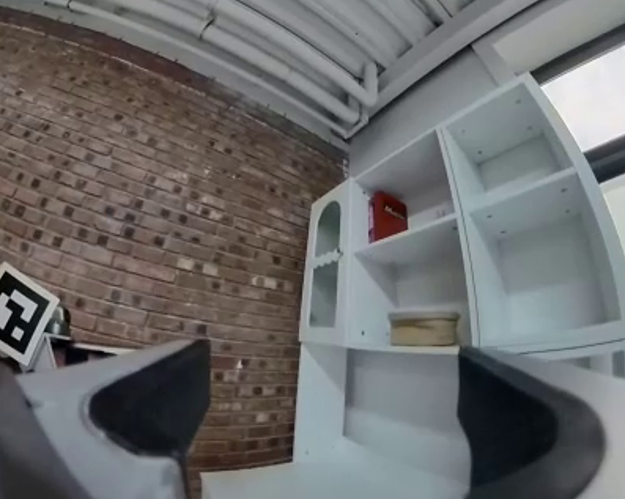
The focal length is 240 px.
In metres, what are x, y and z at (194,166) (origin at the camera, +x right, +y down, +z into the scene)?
(-0.544, -0.371, 0.999)

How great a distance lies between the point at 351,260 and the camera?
2.673 ft

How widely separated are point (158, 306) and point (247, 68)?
1263 millimetres

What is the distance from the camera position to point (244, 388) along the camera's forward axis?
903 mm

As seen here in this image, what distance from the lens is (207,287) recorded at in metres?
0.927

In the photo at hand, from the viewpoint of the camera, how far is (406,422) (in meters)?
0.765

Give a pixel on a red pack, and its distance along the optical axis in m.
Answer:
[384,216], 0.878 m

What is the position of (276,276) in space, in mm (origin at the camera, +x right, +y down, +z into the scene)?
(-170, 126, 1112)

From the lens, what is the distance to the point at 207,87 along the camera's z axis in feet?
3.641

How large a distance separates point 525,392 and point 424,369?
3.013 feet

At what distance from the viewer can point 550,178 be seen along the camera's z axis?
332 millimetres

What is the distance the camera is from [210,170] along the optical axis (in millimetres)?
1036

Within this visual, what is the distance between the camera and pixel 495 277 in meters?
0.508

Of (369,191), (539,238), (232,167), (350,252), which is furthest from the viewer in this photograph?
(232,167)

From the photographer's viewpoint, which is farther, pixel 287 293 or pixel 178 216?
pixel 287 293

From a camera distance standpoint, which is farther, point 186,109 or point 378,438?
point 186,109

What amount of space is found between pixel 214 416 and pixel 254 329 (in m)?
0.384

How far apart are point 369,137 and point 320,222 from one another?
869 mm
